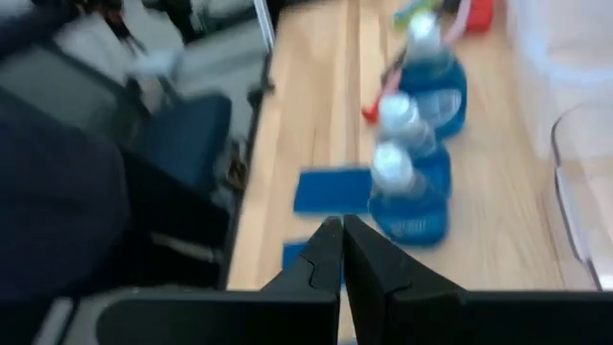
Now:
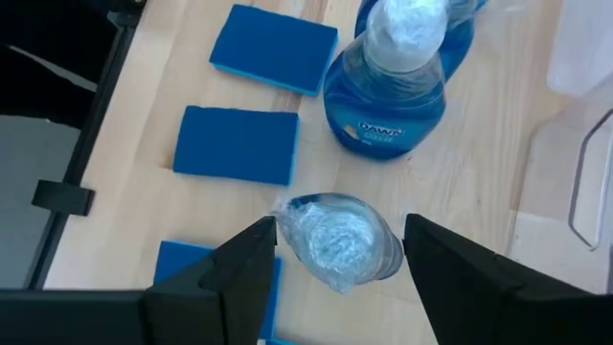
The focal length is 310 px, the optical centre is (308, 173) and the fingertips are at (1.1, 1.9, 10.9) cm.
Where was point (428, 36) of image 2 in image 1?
[399, 171]
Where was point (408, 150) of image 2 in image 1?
[445, 233]
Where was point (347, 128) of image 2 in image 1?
[394, 230]
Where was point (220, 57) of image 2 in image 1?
[300, 208]
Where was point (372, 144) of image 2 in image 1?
[414, 234]
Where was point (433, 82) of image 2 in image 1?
[422, 189]
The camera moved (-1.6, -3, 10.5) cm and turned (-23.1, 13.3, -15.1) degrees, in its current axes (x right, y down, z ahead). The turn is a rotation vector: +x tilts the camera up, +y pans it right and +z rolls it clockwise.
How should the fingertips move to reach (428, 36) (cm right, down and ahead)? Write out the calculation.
Match in image 1: (399, 171)
Lens distortion: small
With the camera's turn undone = (399, 171) rotated by (23.1, -13.3, 15.1) degrees = (343, 58)
Shift in x = 343 - 428 = -85 px
Pixels from centre = 343 - 308 = 35 px
Depth = (focal length * move right - pixels from centre * move ahead) / shift = (310 * (-1.6) - 35 * 10.5) / (-85) = (-496 - 367.5) / (-85) = -863.5 / (-85) = 10.2 cm
Right of the camera = (x - centre x) * depth / focal length = (428 - 308) * 10.2 / 310 = 3.9 cm
Down from the camera = (y - centre y) * depth / focal length = (36 - 173) * 10.2 / 310 = -4.5 cm
Offset = (right, down, depth) - fingertips = (3.9, -4.5, 10.2) - (1.1, 1.9, 10.9) = (2.8, -6.4, -0.7) cm
Is that point where the fingertips would close? no
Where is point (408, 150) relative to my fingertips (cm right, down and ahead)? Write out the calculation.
Match in image 1: (445, 233)
Lens distortion: small
With the camera's turn undone = (445, 233) rotated by (23.1, -13.3, 15.1) degrees = (362, 130)
Shift in x = 362 - 408 = -46 px
Pixels from centre = 362 - 308 = 54 px
Depth = (focal length * move right - pixels from centre * move ahead) / shift = (310 * (-1.6) - 54 * 10.5) / (-46) = (-496 - 567) / (-46) = -1063 / (-46) = 23.1 cm
Right of the camera = (x - centre x) * depth / focal length = (408 - 308) * 23.1 / 310 = 7.5 cm
Down from the camera = (y - centre y) * depth / focal length = (150 - 173) * 23.1 / 310 = -1.7 cm
Offset = (right, down, depth) - fingertips = (7.5, -1.7, 23.1) - (1.1, 1.9, 10.9) = (6.4, -3.6, 12.2) cm
Is that point where the fingertips would close? no
